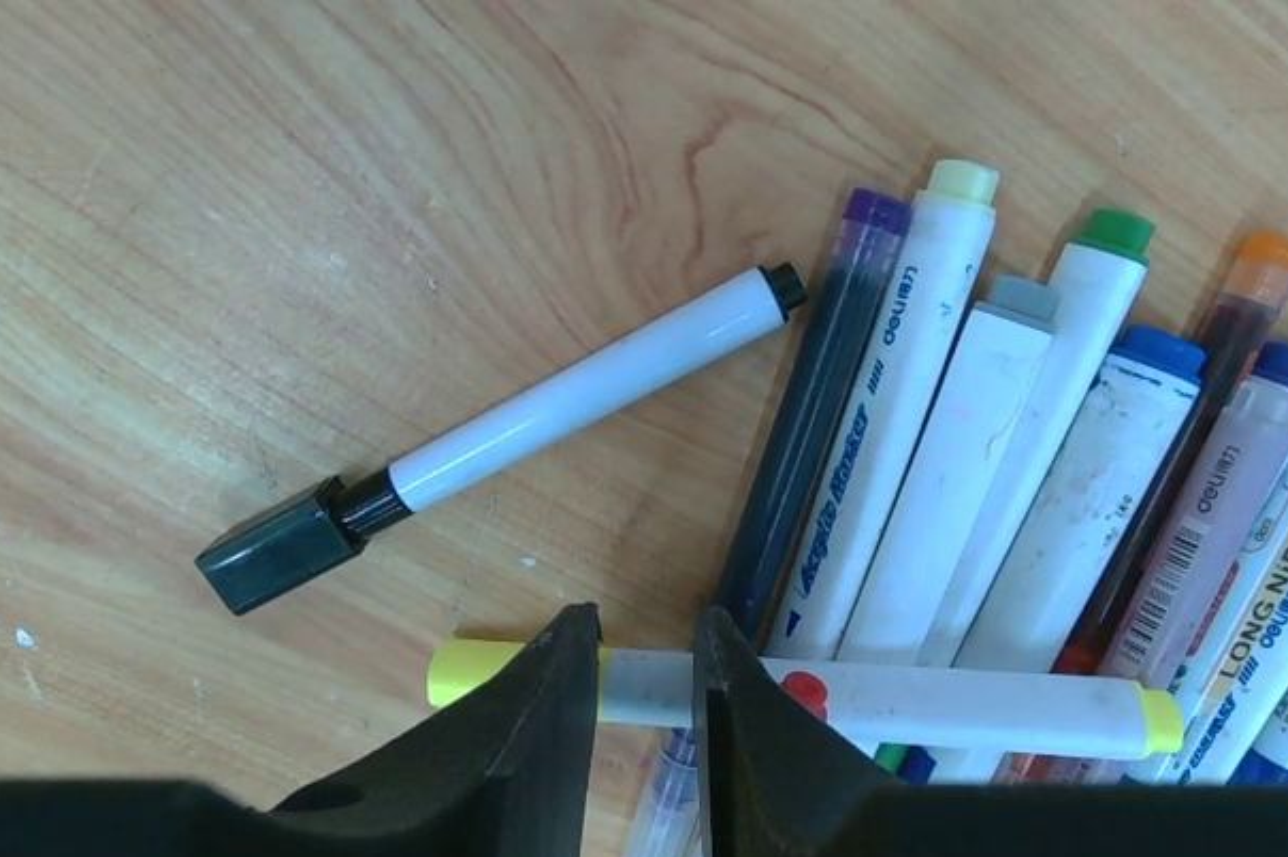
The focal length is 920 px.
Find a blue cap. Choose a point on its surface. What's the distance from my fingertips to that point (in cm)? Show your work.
Where the fingertips would meet: pixel (643, 627), depth ≈ 14.9 cm
Blue cap: pixel (1150, 346), depth ≈ 14.5 cm
Forward = object depth − fingertip depth = 14.5 − 14.9 = -0.4 cm
Right of the fingertips ≈ 8.1 cm
Down from the fingertips ≈ -4.5 cm
Total distance = √(forward² + right² + down²) = √((-0.4)² + 8.1² + (-4.5)²) = 9.3 cm
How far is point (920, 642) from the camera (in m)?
0.154
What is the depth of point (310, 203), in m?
0.139
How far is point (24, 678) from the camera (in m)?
0.161
